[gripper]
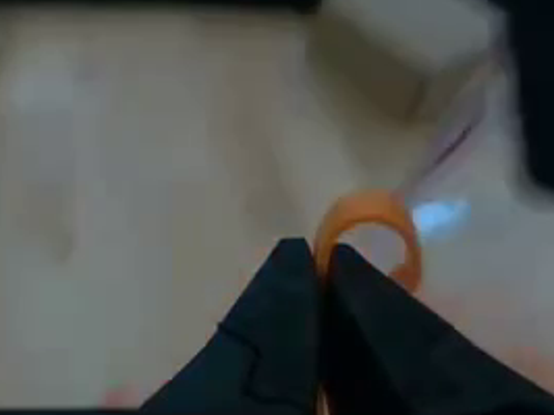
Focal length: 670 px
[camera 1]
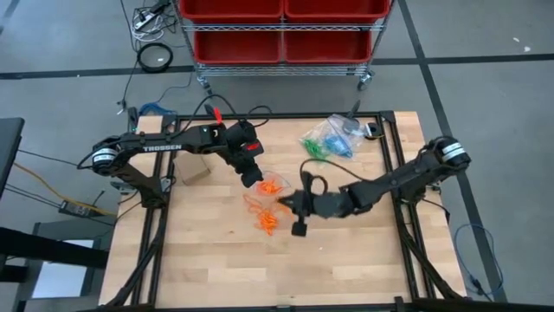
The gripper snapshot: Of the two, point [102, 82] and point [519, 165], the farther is point [102, 82].
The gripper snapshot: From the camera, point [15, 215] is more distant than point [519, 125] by 17.0 cm.
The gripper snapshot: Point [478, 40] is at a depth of 47.2 cm.
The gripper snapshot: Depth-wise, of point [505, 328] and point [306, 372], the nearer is point [306, 372].
